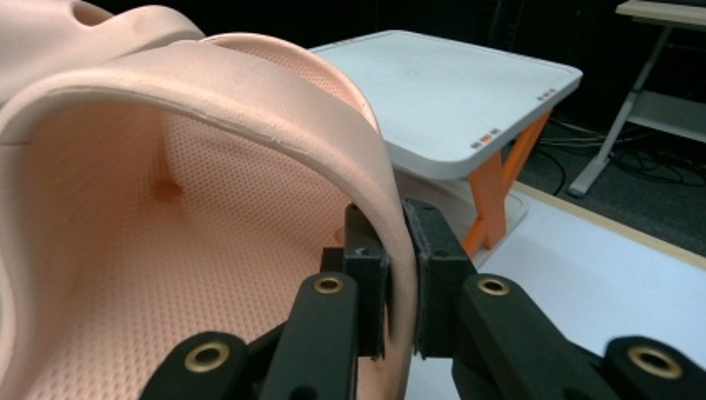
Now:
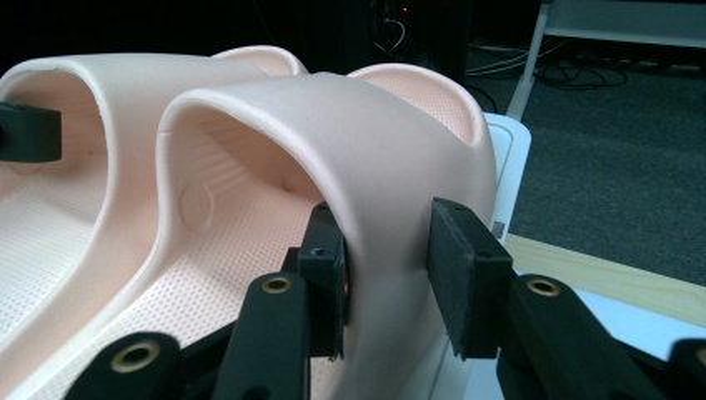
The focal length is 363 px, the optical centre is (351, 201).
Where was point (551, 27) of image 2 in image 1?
[636, 116]
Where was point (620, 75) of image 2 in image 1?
[700, 178]
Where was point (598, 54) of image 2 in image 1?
[681, 154]
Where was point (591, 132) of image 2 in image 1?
[657, 219]
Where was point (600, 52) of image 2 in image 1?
[683, 153]
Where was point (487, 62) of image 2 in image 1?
[565, 137]
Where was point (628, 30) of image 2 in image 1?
out of view
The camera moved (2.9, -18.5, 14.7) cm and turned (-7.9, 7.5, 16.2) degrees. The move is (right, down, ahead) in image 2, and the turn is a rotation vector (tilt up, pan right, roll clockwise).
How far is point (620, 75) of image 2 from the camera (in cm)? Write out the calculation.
Same point in image 1: (700, 178)
Lens distortion: small
Corrected for the turn = (700, 178) rotated by (7.9, -7.5, -16.2) degrees = (604, 49)
Parallax in y = 49 - 75 = -26 px
Pixels from centre = 49 - 201 = -152 px
Depth = (focal length × move down - pixels from centre × move ahead) / parallax = (363 × (-18.5) - (-152) × 14.7) / (-26) = (-6715.5 - (-2234.4)) / (-26) = -4481.1 / (-26) = 172.4 cm
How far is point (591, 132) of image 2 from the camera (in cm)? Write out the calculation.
Same point in image 1: (657, 219)
Lens distortion: small
Corrected for the turn = (657, 219) rotated by (7.9, -7.5, -16.2) degrees = (575, 97)
Parallax in y = 97 - 132 = -35 px
Pixels from centre = 97 - 201 = -104 px
Depth = (focal length × move down - pixels from centre × move ahead) / parallax = (363 × (-18.5) - (-104) × 14.7) / (-35) = (-6715.5 - (-1528.8)) / (-35) = -5186.7 / (-35) = 148.2 cm
